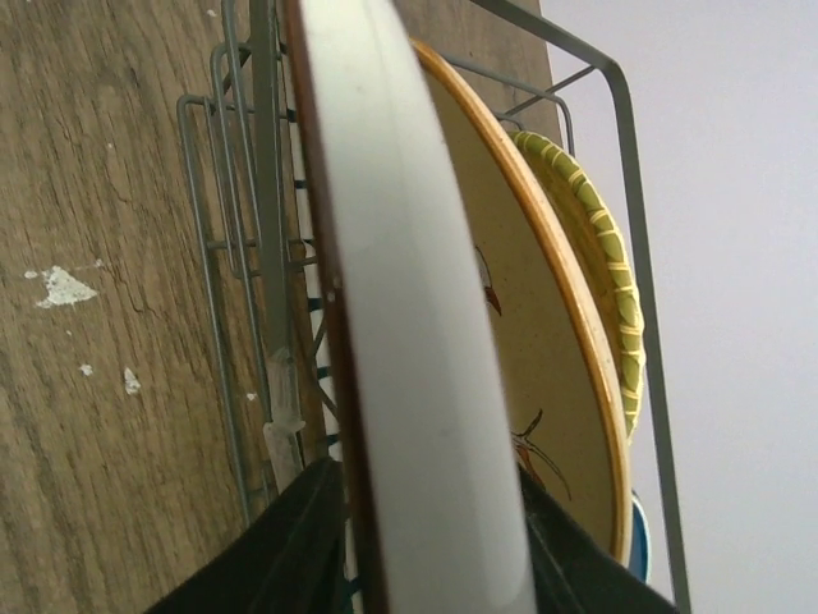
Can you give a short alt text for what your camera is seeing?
Several dishes stand in a wire rack beside a worn wood-grain surface.

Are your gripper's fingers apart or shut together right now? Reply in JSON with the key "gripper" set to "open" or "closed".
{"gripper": "open"}

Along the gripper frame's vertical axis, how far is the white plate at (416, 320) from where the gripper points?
Up: 0.047 m

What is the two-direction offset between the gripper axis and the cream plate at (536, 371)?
Right: 0.027 m / up: 0.012 m

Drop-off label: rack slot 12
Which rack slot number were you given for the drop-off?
The drop-off is rack slot 12.

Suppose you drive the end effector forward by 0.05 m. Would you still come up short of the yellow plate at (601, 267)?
Yes

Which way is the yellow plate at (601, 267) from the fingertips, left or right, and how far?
Right: 0.066 m

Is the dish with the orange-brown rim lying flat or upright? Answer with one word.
Upright

